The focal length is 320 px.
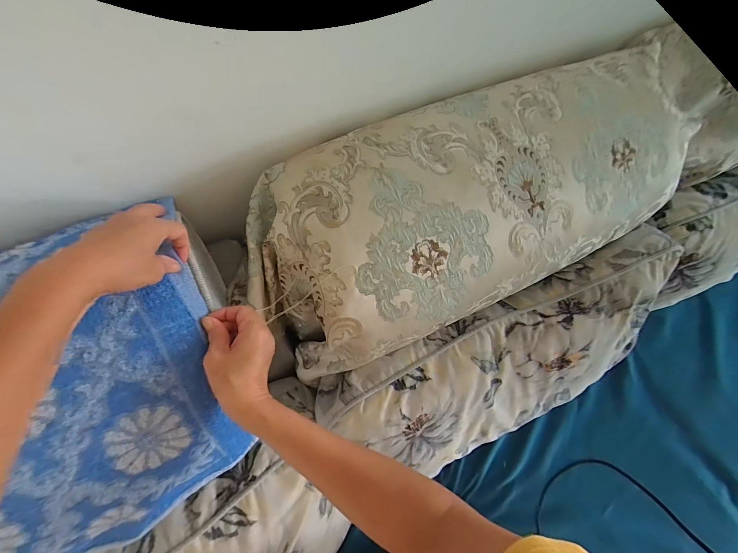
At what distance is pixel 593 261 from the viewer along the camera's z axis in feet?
2.076

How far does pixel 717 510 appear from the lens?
757 millimetres

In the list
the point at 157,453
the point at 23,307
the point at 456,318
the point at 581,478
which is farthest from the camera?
the point at 581,478

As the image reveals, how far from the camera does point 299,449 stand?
1.040 feet

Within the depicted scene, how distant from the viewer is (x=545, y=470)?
0.793 m

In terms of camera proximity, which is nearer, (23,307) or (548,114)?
(23,307)

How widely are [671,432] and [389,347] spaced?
0.816 meters

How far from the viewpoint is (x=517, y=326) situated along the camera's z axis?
599mm

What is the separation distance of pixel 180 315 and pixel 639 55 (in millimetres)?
802

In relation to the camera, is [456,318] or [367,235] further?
[456,318]

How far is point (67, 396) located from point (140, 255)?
6.22 inches

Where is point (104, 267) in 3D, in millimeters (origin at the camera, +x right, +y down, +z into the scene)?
(-206, -7, 253)

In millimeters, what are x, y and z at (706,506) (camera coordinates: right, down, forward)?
(796, 542, 766)

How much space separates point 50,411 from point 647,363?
50.60 inches

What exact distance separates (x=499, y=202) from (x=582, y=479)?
0.691m

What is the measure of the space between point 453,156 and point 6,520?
23.88 inches

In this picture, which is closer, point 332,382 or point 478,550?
point 478,550

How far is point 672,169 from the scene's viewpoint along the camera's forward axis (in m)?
0.539

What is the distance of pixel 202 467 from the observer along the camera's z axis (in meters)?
0.400

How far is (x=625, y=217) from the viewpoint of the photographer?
55.6 centimetres

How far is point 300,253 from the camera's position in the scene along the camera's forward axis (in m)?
0.405

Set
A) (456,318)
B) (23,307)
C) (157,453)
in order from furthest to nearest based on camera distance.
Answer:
(456,318) → (157,453) → (23,307)

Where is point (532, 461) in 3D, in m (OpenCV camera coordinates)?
(0.401, 0.454, 0.797)
